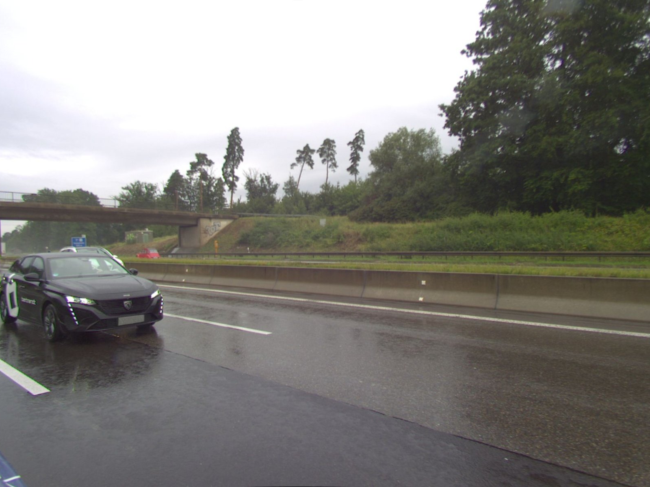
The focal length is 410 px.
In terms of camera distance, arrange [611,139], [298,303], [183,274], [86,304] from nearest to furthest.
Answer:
[86,304], [298,303], [183,274], [611,139]

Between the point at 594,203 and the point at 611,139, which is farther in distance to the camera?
the point at 594,203

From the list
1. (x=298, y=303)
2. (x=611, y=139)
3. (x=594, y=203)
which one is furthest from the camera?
(x=594, y=203)

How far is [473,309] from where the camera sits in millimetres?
9451

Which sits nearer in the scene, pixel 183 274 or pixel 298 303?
pixel 298 303

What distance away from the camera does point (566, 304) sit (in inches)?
337

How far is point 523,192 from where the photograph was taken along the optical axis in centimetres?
4213

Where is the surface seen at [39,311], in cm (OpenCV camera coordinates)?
(-484, 112, 659)

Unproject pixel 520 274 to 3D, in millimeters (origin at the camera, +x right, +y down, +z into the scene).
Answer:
(4274, 670, 9180)

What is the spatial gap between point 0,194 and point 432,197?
47618mm

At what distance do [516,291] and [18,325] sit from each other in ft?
34.1

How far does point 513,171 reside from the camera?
135 feet

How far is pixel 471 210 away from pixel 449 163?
651cm

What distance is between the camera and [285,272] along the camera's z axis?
526 inches

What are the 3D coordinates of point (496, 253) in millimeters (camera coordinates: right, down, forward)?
(12549, 681, 30678)

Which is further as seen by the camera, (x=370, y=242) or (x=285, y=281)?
(x=370, y=242)

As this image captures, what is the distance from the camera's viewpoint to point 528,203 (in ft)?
153

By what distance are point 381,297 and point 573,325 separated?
432 cm

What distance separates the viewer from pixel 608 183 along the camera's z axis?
127 feet

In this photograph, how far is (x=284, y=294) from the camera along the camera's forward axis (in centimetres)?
1308

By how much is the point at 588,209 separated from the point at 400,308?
34.3 m

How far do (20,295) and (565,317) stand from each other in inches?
411

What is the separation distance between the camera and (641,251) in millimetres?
28408
